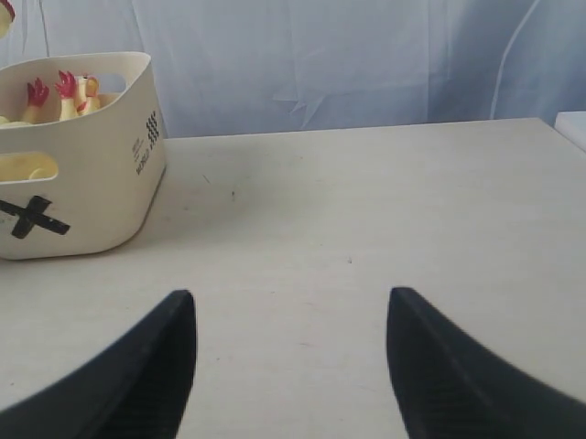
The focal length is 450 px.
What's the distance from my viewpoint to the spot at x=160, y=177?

about 56.5 cm

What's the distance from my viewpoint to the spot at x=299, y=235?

about 45.2 cm

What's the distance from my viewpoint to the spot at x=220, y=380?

about 31.3 cm

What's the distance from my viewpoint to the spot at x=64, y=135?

about 36.8 cm

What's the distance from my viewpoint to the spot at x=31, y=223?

about 41.4 cm

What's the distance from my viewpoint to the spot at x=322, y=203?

about 50.0 cm

